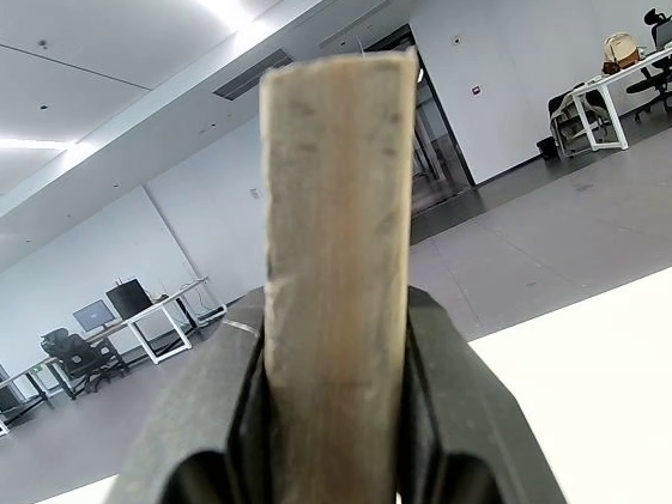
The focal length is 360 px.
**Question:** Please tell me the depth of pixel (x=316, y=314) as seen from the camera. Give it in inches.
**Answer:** 2.4

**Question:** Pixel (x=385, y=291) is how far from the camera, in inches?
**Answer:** 2.4

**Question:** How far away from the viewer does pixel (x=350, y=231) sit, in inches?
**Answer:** 2.4

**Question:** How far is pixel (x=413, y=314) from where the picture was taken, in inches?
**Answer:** 2.9

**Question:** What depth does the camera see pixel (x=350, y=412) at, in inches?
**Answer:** 2.5

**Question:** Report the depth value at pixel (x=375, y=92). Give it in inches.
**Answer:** 2.4

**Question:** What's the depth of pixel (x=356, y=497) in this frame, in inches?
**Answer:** 2.5

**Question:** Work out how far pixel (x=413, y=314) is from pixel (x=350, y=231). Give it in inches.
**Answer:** 0.9

